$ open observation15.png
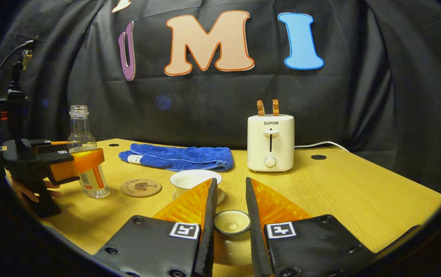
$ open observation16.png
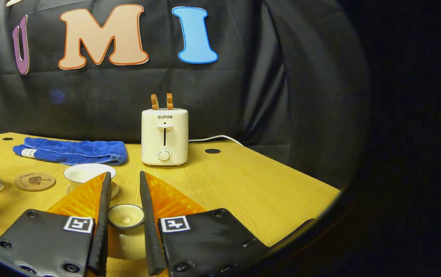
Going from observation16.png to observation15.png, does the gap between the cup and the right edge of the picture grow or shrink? shrink
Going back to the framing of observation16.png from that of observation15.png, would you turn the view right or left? right
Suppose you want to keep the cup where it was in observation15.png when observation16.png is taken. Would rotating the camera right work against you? yes
